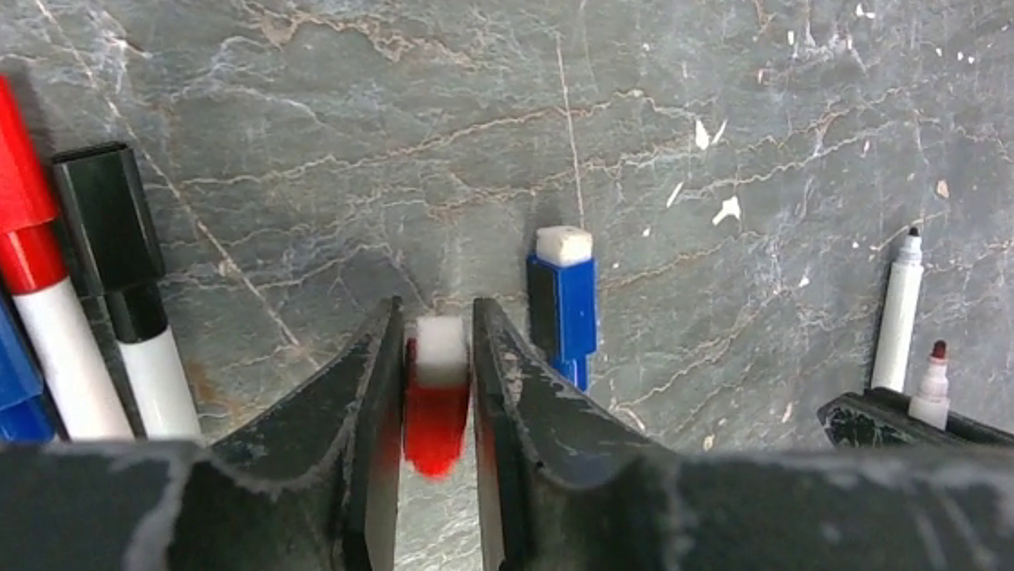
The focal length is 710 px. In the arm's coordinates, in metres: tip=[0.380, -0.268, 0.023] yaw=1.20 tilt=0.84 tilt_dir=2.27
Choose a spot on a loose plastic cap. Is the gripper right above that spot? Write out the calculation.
Loose plastic cap: pixel (564, 306)
Where the gripper would land: (417, 303)
Offset right in the image ≈ 0.031 m
Offset up in the image ≈ -0.002 m
Image right, in the arm's axes = (cos(yaw), sin(yaw)) = (cos(1.20), sin(1.20)) = (0.362, 0.932)
Image up, in the arm's axes = (-sin(yaw), cos(yaw)) = (-0.932, 0.362)
Move = offset right · image right + offset up · image up = 0.031 · (0.362, 0.932) + (-0.002) · (-0.932, 0.362) = (0.013, 0.028) m
New position = tip + move = (0.380, -0.268) + (0.013, 0.028) = (0.393, -0.240) m
Length of the move = √(0.013² + 0.028²) = 0.031 m
Lined up (within 0.02 m)? 0.031 ≥ 0.02, so no
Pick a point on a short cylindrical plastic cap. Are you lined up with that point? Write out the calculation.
Short cylindrical plastic cap: pixel (438, 423)
Where the gripper would land: (417, 303)
Offset right in the image ≈ -0.009 m (as if seen from straight overhead; perspective puts the point's pixel right of the landing spot)
Offset up in the image ≈ -0.015 m
Image right, in the arm's axes = (cos(yaw), sin(yaw)) = (cos(1.20), sin(1.20)) = (0.362, 0.932)
Image up, in the arm's axes = (-sin(yaw), cos(yaw)) = (-0.932, 0.362)
Move = offset right · image right + offset up · image up = -0.009 · (0.362, 0.932) + (-0.015) · (-0.932, 0.362) = (0.011, -0.014) m
New position = tip + move = (0.380, -0.268) + (0.011, -0.014) = (0.391, -0.282) m
Length of the move = √(0.011² + (-0.014)²) = 0.018 m
Lined up (within 0.02 m)? 0.018 < 0.02, so yes
